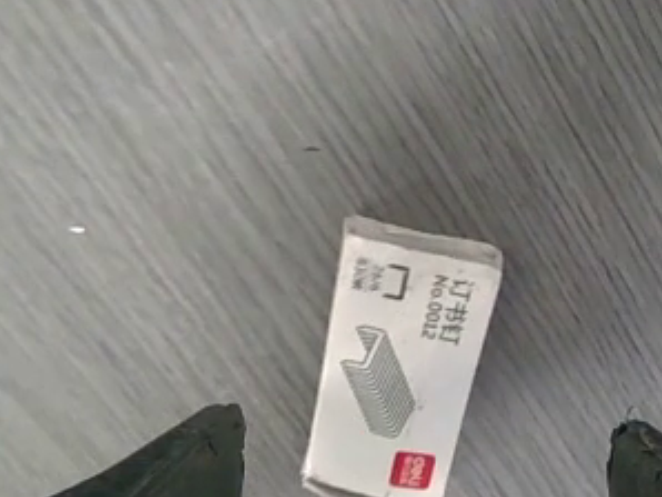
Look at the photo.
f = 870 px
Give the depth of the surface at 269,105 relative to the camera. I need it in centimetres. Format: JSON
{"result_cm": 17.4}
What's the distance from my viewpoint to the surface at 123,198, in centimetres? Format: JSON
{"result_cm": 18.4}
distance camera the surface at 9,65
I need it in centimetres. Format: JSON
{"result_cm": 17.9}
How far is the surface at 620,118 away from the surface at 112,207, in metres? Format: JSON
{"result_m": 0.103}
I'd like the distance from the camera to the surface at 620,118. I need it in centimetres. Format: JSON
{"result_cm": 16.5}
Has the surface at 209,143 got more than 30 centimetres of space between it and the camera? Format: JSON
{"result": false}
